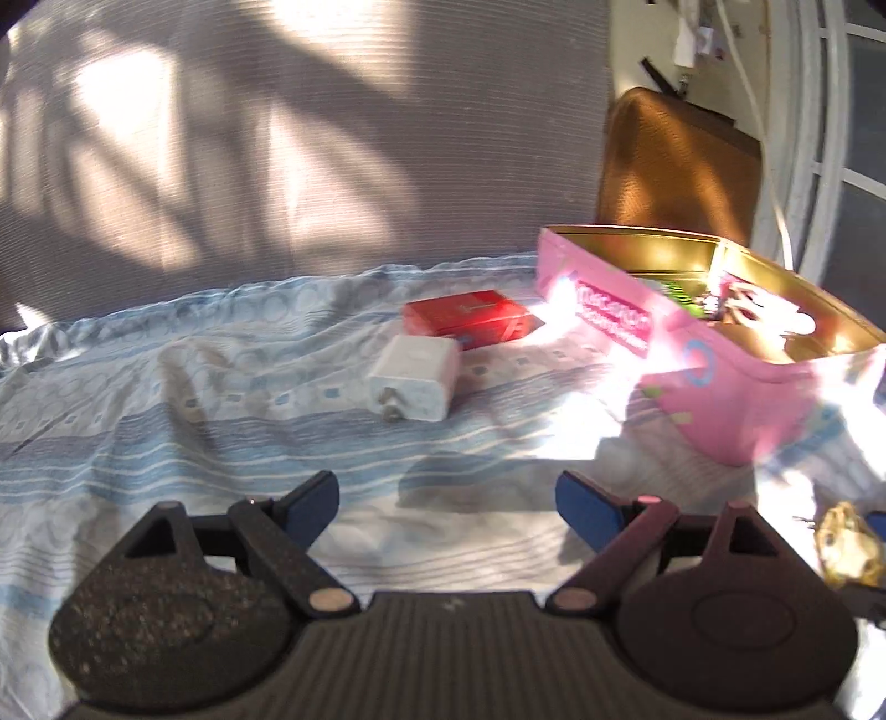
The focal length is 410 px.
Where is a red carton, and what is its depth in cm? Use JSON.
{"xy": [481, 318], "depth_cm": 31.3}
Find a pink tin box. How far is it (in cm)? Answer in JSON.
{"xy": [733, 403], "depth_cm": 19.3}
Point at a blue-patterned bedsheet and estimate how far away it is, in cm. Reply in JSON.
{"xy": [207, 401], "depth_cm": 23.7}
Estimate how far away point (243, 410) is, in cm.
23.5
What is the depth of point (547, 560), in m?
0.161
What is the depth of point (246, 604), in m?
0.053
